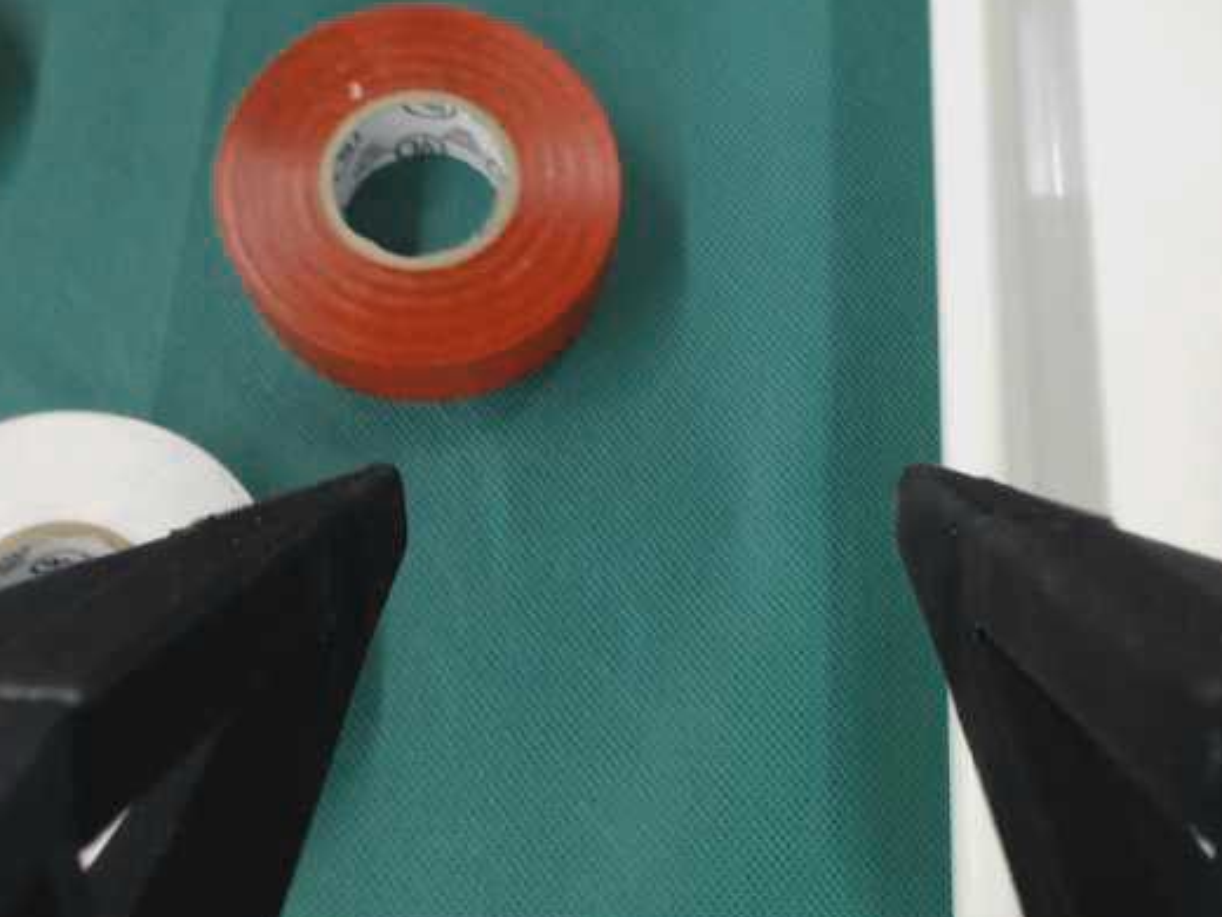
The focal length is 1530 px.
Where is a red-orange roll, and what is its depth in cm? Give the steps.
Location: (541, 241)
Opposite edges: (217, 203), (621, 203)
Size in pixels = 621 - 217 = 404 px
Actual size ≈ 7.3 cm
Distance = focal length × actual size / size in pixels = 1530 × 7.3 / 404 = 27.6 cm
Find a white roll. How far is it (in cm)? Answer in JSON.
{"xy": [45, 483], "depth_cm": 25.5}
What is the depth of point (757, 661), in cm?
27.1
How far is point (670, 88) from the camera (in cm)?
31.0
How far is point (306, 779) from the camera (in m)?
0.13
